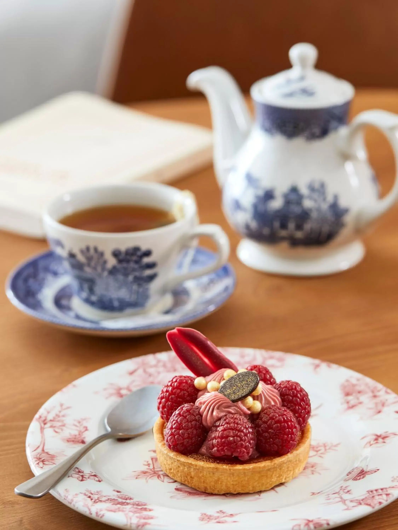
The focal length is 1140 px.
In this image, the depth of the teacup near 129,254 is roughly 730 mm.
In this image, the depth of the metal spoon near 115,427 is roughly 596 mm.
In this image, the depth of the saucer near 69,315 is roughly 751 mm.
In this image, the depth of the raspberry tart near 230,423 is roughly 560 mm.
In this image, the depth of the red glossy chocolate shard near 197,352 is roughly 609 mm.
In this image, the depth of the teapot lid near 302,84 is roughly 777 mm.
